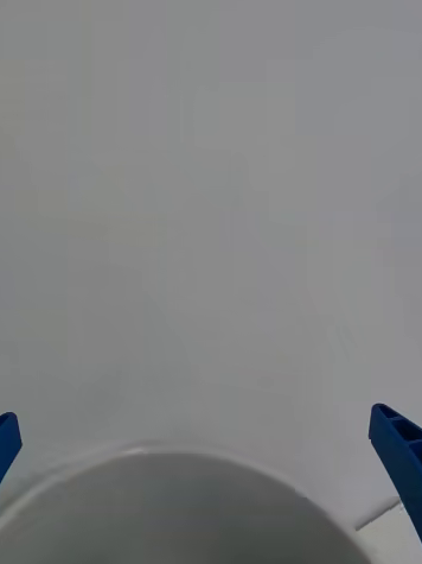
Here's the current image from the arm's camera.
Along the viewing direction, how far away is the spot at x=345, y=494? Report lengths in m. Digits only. 0.519
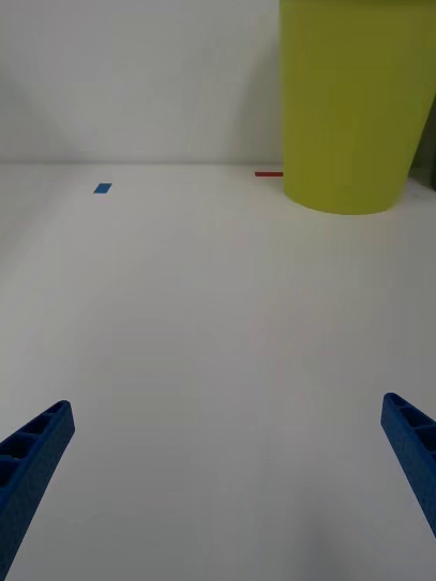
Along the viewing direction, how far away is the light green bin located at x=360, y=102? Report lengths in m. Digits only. 0.434
